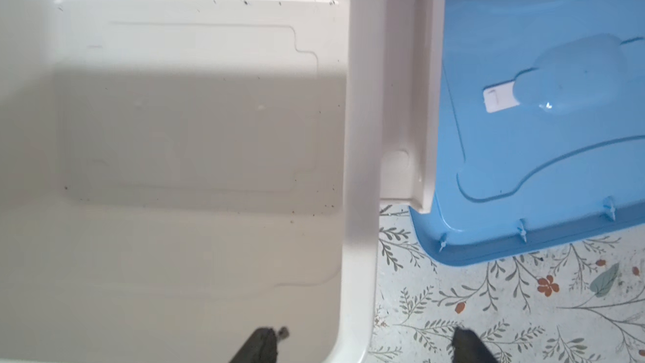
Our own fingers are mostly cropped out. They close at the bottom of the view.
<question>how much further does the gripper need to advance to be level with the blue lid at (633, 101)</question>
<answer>Approximately 20.3 cm</answer>
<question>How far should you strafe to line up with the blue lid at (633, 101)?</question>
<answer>Right by 22.9 cm</answer>
